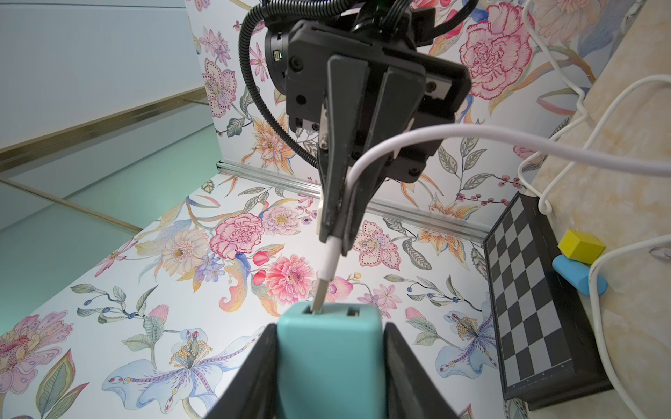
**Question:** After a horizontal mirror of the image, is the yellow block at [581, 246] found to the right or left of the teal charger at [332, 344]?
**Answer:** left

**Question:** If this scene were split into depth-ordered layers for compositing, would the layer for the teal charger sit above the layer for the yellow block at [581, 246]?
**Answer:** yes

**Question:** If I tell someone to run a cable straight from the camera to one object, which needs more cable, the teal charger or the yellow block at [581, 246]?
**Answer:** the yellow block

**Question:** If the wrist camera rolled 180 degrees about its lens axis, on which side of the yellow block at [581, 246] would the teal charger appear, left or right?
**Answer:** right

